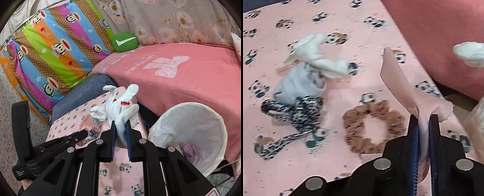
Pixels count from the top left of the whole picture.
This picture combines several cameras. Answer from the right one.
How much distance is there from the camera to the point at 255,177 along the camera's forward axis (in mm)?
237

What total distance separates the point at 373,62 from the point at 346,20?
11.1 cm

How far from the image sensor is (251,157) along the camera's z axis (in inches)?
9.86

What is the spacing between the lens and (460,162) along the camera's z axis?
0.074 metres

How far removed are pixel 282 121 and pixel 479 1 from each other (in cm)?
38.7

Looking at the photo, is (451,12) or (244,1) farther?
(244,1)

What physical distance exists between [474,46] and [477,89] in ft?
1.247

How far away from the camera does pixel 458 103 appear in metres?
0.518

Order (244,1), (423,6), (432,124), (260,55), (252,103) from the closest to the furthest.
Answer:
(432,124) → (252,103) → (260,55) → (423,6) → (244,1)

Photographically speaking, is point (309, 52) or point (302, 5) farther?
point (302, 5)

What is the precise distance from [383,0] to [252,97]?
386 mm

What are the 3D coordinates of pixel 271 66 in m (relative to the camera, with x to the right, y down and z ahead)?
(-0.147, -0.043, 0.325)

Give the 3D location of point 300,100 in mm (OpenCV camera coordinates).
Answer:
(-72, 5, 245)

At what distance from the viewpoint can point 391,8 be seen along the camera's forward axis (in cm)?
50.7

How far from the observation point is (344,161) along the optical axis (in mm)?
247

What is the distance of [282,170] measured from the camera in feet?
0.794

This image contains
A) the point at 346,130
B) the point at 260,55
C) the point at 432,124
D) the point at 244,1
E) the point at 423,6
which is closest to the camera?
the point at 432,124

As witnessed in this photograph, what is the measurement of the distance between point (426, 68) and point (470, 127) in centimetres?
28.3

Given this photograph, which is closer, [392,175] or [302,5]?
[392,175]

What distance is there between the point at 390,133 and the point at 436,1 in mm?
293

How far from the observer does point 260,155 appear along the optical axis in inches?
9.89

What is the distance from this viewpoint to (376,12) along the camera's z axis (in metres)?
0.392

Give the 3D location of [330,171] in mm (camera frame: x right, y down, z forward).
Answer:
(-41, 83, 241)
